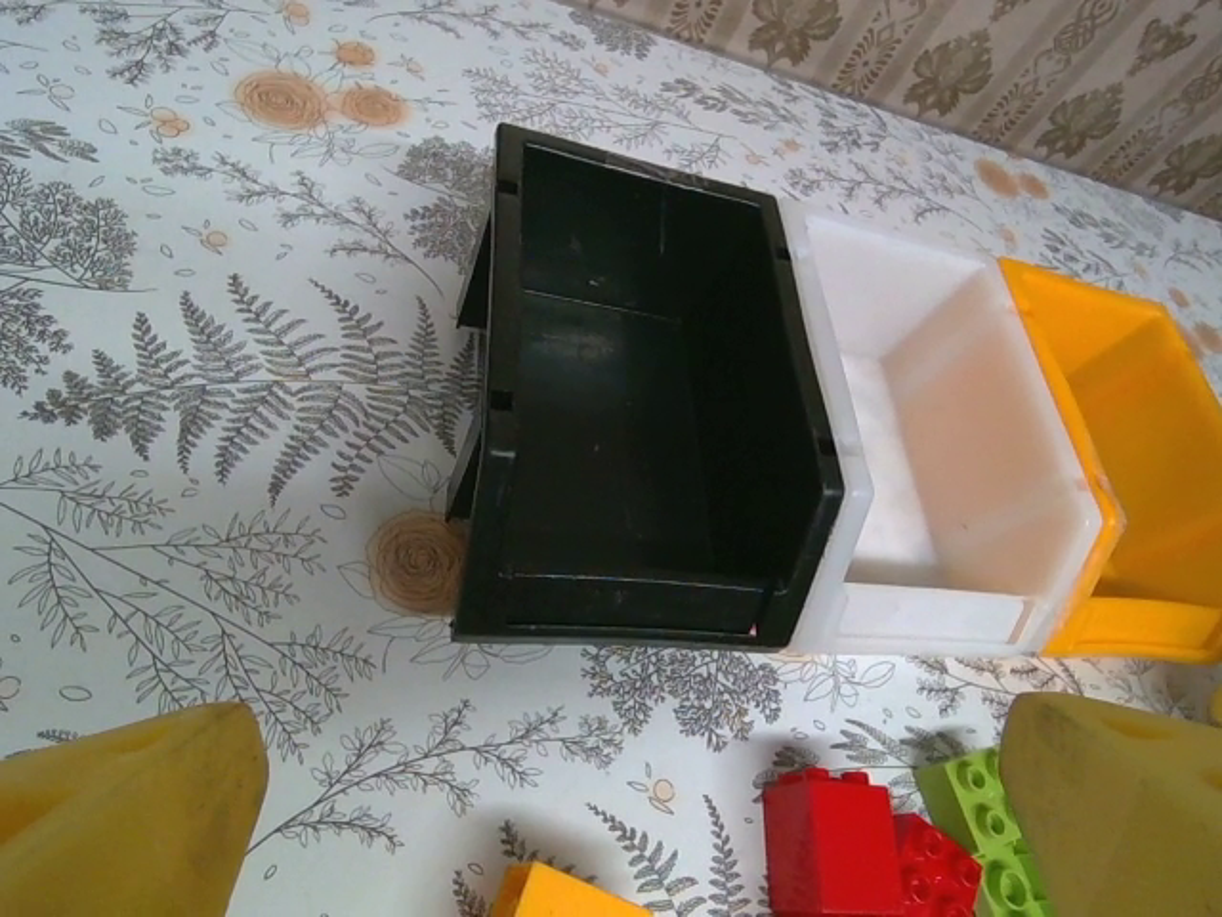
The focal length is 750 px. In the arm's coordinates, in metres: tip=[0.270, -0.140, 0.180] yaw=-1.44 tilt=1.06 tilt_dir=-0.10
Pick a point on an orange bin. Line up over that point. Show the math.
Orange bin: at (1127, 381)
Spot straight below the gripper: (427, 845)
Gap right in the picture ≈ 0.336 m
Gap up in the picture ≈ 0.227 m
Picture right, in the arm's axes = (cos(yaw), sin(yaw)) = (cos(-1.44), sin(-1.44)) = (0.130, -0.991)
Picture up, in the arm's axes = (-sin(yaw), cos(yaw)) = (0.991, 0.130)
Move = gap right × picture right + gap up × picture up = 0.336 × (0.130, -0.991) + 0.227 × (0.991, 0.130) = (0.269, -0.303) m
Target = tip + move = (0.270, -0.140) + (0.269, -0.303) = (0.539, -0.443) m
Length of the move = √(0.269² + (-0.303)²) = 0.405 m
Lined up already (within 0.02 m)? 0.405 ≥ 0.02, so no
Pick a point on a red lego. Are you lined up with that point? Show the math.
Red lego: at (829, 830)
Spot straight below the gripper: (427, 845)
Gap right in the picture ≈ 0.123 m
Gap up in the picture ≈ 0.005 m
Picture right, in the arm's axes = (cos(yaw), sin(yaw)) = (cos(-1.44), sin(-1.44)) = (0.130, -0.991)
Picture up, in the arm's axes = (-sin(yaw), cos(yaw)) = (0.991, 0.130)
Move = gap right × picture right + gap up × picture up = 0.123 × (0.130, -0.991) + 0.005 × (0.991, 0.130) = (0.021, -0.121) m
Target = tip + move = (0.270, -0.140) + (0.021, -0.121) = (0.291, -0.261) m
Length of the move = √(0.021² + (-0.121)²) = 0.123 m
Lined up (within 0.02 m)? 0.123 ≥ 0.02, so no
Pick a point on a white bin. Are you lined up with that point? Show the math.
White bin: at (969, 520)
Spot straight below the gripper: (427, 845)
Gap right in the picture ≈ 0.224 m
Gap up in the picture ≈ 0.136 m
Picture right, in the arm's axes = (cos(yaw), sin(yaw)) = (cos(-1.44), sin(-1.44)) = (0.130, -0.991)
Picture up, in the arm's axes = (-sin(yaw), cos(yaw)) = (0.991, 0.130)
Move = gap right × picture right + gap up × picture up = 0.224 × (0.130, -0.991) + 0.136 × (0.991, 0.130) = (0.164, -0.204) m
Target = tip + move = (0.270, -0.140) + (0.164, -0.204) = (0.434, -0.344) m
Length of the move = √(0.164² + (-0.204)²) = 0.262 m
Lined up (within 0.02 m)? 0.262 ≥ 0.02, so no
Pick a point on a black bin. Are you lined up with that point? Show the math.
Black bin: at (646, 486)
Spot straight below the gripper: (427, 845)
Gap right in the picture ≈ 0.072 m
Gap up in the picture ≈ 0.137 m
Picture right, in the arm's axes = (cos(yaw), sin(yaw)) = (cos(-1.44), sin(-1.44)) = (0.130, -0.991)
Picture up, in the arm's axes = (-sin(yaw), cos(yaw)) = (0.991, 0.130)
Move = gap right × picture right + gap up × picture up = 0.072 × (0.130, -0.991) + 0.137 × (0.991, 0.130) = (0.145, -0.054) m
Target = tip + move = (0.270, -0.140) + (0.145, -0.054) = (0.415, -0.194) m
Length of the move = √(0.145² + (-0.054)²) = 0.155 m
Lined up (within 0.02 m)? 0.155 ≥ 0.02, so no
